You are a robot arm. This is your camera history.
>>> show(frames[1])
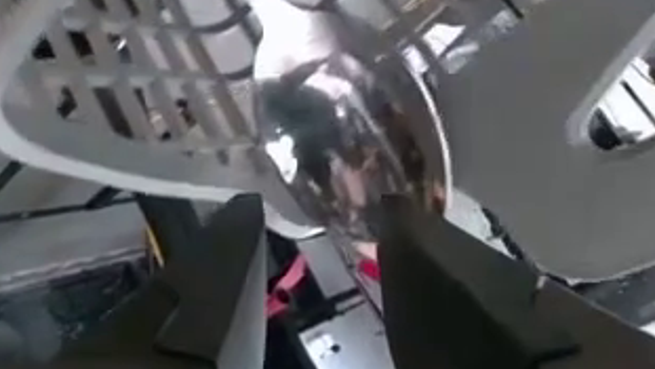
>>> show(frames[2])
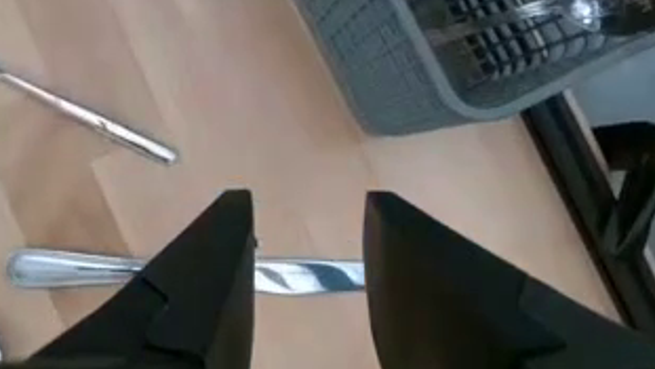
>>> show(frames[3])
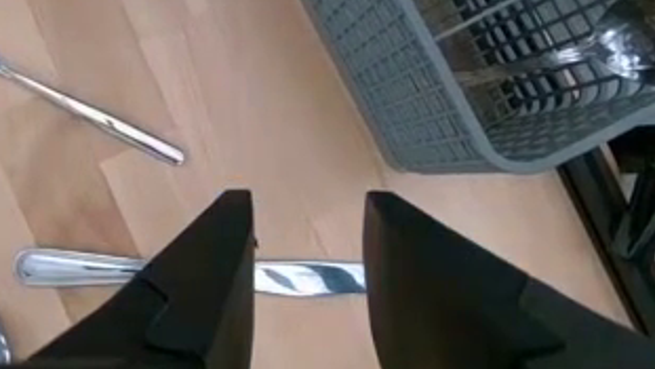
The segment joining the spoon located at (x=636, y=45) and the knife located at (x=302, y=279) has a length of 20.3 centimeters.
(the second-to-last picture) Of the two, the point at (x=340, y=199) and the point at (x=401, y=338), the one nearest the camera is the point at (x=401, y=338).
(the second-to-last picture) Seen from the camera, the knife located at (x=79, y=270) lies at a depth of 35.9 centimeters.
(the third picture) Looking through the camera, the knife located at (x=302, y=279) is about 38.8 centimeters away.
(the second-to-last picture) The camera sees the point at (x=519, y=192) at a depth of 42.3 centimeters.
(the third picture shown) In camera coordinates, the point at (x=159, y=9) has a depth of 37.4 centimeters.
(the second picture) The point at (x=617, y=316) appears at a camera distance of 43.4 centimeters.
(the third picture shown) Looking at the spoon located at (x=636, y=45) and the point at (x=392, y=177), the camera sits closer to the spoon located at (x=636, y=45).
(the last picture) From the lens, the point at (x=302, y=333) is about 38.8 centimeters away.
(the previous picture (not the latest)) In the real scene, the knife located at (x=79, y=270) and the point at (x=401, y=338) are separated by 30.3 centimeters, point to point.
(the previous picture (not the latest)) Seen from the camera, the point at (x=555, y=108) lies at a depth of 41.7 centimeters.
